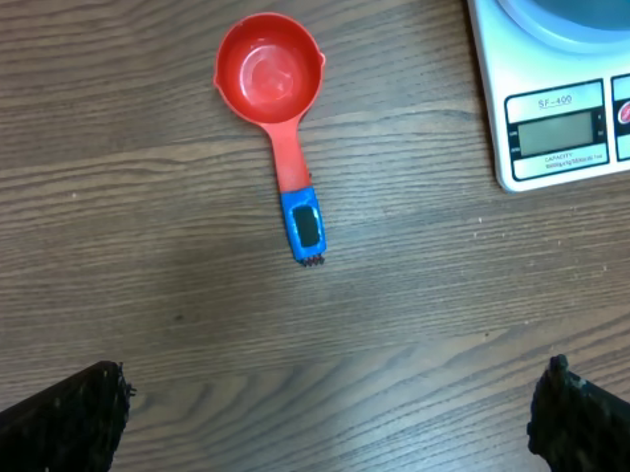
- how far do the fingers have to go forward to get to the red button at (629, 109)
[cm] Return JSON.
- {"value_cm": 22.1}
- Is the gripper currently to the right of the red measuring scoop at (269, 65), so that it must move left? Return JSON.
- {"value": true}
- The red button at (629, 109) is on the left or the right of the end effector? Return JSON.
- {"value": "right"}
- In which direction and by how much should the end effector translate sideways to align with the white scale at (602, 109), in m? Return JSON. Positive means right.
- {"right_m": 0.176}
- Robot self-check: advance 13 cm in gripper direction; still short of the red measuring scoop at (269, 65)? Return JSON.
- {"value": true}
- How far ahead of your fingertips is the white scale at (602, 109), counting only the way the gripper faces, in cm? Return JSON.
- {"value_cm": 21.9}
